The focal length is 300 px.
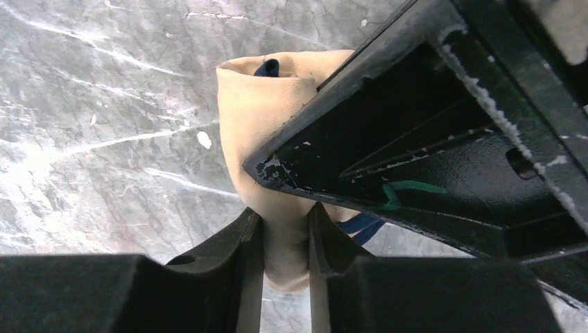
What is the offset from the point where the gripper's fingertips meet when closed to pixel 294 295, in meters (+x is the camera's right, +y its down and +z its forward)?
(0.002, 0.064, 0.041)

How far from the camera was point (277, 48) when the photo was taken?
4.62 inches

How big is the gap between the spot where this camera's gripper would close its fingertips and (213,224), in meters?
0.042

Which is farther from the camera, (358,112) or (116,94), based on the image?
(116,94)

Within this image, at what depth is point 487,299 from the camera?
3.0 centimetres

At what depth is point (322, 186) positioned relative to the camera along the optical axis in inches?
3.79

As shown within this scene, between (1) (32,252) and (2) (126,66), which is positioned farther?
(1) (32,252)

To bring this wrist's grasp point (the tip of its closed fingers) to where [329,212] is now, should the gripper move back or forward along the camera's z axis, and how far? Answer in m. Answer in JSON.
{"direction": "back", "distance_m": 0.019}

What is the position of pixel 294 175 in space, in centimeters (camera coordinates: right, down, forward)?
(-0.2, 0.3, 9.8)

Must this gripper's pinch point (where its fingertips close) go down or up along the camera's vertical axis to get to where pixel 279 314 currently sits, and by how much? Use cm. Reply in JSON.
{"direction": "down", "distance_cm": 8.0}

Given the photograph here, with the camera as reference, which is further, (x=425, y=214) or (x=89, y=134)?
(x=89, y=134)

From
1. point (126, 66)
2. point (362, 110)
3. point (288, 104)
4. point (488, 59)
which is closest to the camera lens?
point (488, 59)

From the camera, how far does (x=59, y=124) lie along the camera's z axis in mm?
127

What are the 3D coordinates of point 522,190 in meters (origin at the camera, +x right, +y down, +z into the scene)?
(0.054, 0.006, 0.072)

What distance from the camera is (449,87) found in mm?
59

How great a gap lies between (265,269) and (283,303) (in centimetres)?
7.5

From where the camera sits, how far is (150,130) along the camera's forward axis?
0.430 ft

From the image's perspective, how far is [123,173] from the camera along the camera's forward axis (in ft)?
0.460

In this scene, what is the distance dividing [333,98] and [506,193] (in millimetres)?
49

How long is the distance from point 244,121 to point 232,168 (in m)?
0.022

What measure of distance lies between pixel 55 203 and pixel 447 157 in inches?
6.85

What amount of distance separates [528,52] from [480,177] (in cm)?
3.7

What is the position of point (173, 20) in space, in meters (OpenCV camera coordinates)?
(-0.047, -0.053, 0.110)

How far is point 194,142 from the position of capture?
13.5 centimetres

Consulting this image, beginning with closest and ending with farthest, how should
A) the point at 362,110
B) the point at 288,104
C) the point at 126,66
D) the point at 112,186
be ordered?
the point at 362,110 < the point at 288,104 < the point at 126,66 < the point at 112,186

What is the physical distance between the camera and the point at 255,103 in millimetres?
97
